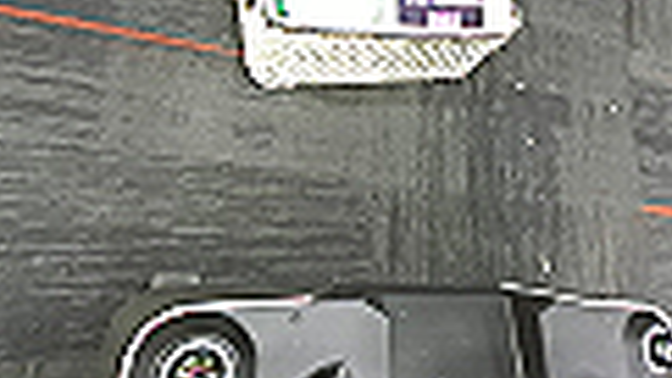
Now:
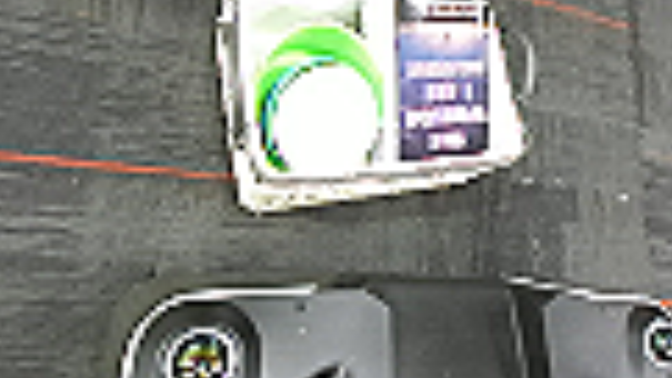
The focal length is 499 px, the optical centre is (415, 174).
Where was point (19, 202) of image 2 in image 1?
[46, 57]
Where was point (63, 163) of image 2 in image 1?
[86, 27]
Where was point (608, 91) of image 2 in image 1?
[596, 10]
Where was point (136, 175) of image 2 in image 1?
[153, 42]
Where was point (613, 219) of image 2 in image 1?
[604, 128]
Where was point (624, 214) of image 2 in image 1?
[614, 124]
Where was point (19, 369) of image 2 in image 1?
[48, 205]
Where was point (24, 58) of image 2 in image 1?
out of view
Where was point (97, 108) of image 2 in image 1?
out of view
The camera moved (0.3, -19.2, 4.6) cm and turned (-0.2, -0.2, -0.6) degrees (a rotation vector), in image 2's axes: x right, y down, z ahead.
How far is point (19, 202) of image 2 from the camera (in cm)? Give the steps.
In image 1: (46, 57)
Lens distortion: small
With the camera's turn undone = (46, 57) rotated by (0.2, 0.2, 0.6) degrees = (50, 52)
Disparity in y = 52 - 202 = -150 px
Pixels from centre = 52 - 174 = -122 px
Depth = (focal length · move down - pixels from centre · move ahead) / disparity = (499 · (-19.2) - (-122) · 4.6) / (-150) = (-9580.8 - (-561.2)) / (-150) = -9019.6 / (-150) = 60.1 cm
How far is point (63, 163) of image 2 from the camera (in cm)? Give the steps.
In image 1: (86, 27)
Lens distortion: small
With the camera's turn undone = (86, 27) rotated by (0.2, 0.2, 0.6) degrees = (90, 22)
Disparity in y = 22 - 163 = -141 px
Pixels from centre = 22 - 174 = -152 px
Depth = (focal length · move down - pixels from centre · move ahead) / disparity = (499 · (-19.2) - (-152) · 4.6) / (-141) = (-9580.8 - (-699.2)) / (-141) = -8881.6 / (-141) = 63.0 cm
